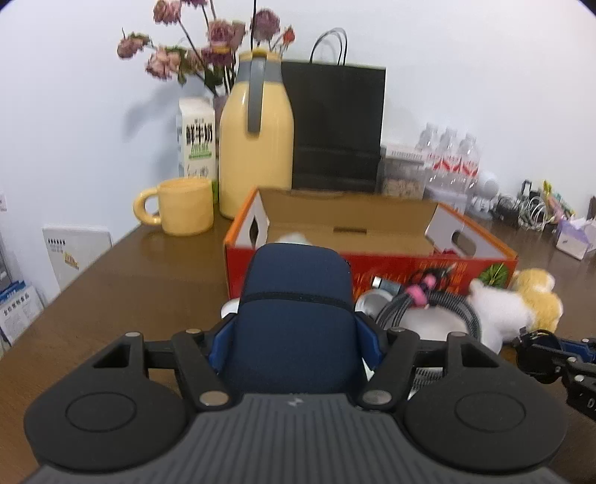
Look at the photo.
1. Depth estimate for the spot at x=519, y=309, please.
approx. 194 mm
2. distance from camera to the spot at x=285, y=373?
approx. 111 mm
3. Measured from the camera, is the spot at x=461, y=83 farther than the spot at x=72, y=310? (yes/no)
yes
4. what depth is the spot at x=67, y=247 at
approx. 830 mm
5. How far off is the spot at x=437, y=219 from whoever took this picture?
approx. 451 mm
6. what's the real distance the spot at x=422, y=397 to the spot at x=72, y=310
approx. 337 mm
